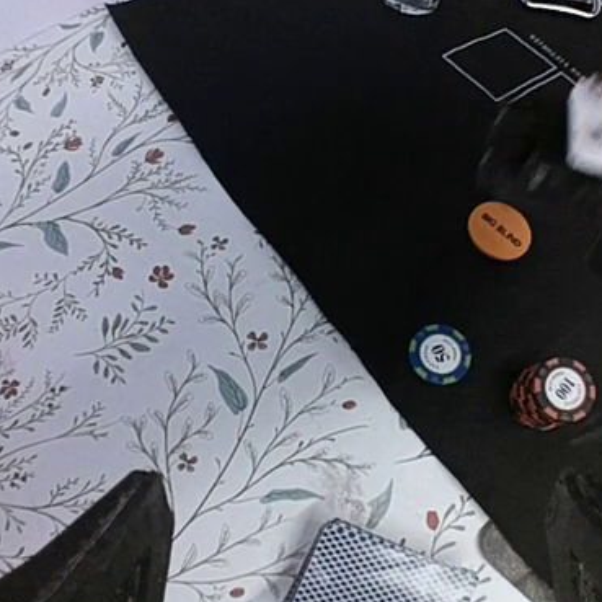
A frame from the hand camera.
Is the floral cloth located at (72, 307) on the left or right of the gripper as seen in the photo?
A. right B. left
B
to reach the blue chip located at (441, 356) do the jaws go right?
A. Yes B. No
A
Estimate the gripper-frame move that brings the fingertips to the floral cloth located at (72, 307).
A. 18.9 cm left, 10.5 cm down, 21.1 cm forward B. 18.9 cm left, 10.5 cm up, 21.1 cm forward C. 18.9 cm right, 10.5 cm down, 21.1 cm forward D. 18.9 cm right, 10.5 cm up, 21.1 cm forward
A
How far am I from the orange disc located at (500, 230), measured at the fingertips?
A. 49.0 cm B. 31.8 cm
B
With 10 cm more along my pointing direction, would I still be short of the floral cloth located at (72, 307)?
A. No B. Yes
B
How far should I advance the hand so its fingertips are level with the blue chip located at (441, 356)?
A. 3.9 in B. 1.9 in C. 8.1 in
C
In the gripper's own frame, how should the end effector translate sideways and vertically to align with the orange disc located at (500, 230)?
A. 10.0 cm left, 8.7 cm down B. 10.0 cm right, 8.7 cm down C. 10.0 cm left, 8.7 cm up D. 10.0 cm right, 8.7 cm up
B
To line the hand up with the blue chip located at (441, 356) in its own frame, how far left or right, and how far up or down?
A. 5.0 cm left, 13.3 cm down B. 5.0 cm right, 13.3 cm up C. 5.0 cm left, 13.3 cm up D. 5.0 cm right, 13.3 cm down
D
